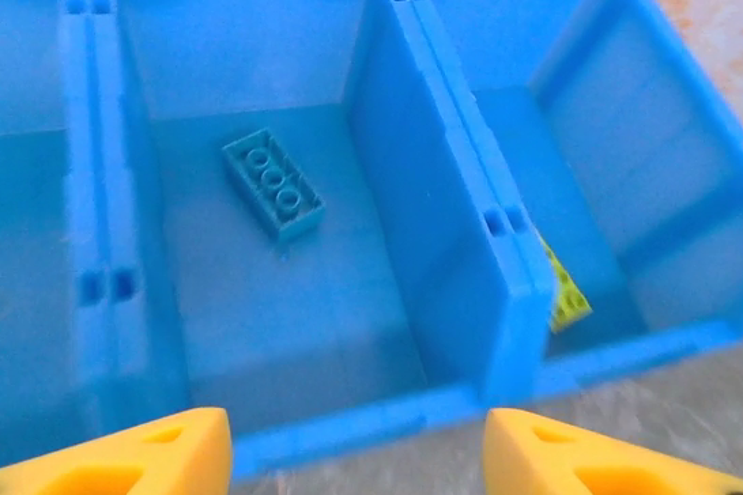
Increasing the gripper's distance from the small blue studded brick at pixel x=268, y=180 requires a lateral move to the right.
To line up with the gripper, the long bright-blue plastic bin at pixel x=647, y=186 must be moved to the left in this image.
